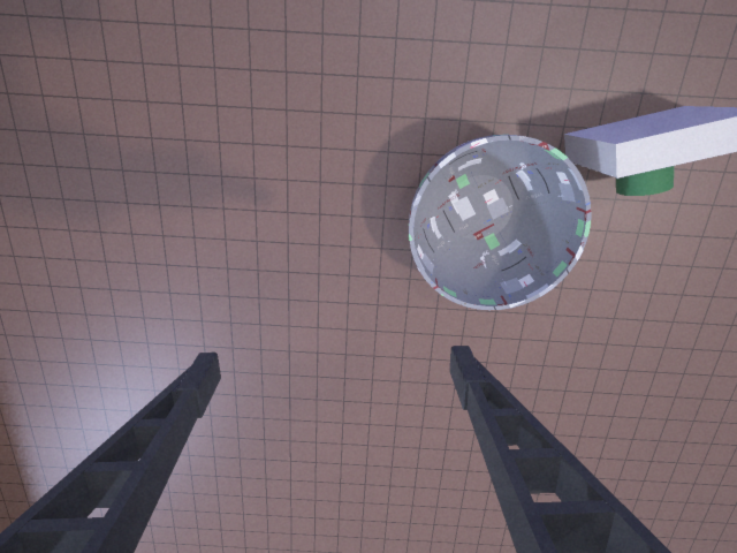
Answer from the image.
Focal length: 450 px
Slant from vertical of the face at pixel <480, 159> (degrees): 43
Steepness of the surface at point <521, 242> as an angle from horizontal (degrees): 47
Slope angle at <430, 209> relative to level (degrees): 49
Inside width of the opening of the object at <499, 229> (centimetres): 12
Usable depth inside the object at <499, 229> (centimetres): 6
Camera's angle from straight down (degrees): 22
